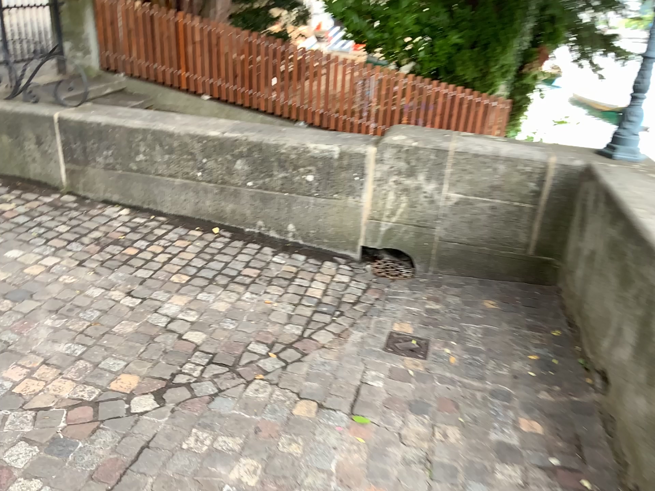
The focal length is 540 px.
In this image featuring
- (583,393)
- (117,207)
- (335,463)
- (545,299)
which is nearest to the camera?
(335,463)

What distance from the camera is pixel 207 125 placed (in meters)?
3.66

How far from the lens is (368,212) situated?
135 inches

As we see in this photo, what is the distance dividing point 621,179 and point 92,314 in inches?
103

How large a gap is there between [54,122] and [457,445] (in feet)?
10.7

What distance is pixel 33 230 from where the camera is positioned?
3.23 m

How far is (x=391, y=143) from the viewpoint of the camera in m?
3.27

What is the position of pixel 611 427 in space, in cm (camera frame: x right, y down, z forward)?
(110, 69, 206)

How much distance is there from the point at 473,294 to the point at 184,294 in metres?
1.64

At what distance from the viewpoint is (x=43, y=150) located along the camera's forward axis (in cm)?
375

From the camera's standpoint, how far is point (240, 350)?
2.43 m

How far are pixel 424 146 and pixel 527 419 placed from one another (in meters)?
1.68

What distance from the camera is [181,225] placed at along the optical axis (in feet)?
11.8

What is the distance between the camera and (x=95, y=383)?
82.8 inches

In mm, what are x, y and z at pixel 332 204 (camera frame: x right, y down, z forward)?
(67, -263, 3459)

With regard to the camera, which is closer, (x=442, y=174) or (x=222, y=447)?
(x=222, y=447)

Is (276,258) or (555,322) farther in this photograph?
(276,258)

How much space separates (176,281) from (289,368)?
935 mm

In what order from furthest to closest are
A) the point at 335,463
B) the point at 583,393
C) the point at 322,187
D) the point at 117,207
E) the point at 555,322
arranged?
the point at 117,207, the point at 322,187, the point at 555,322, the point at 583,393, the point at 335,463

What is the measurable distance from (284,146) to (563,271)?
182 cm

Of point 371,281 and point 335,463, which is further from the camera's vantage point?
point 371,281

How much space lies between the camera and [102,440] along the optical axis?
1.84 metres

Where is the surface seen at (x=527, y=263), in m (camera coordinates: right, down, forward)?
(1.25, 0.11, 3.32)
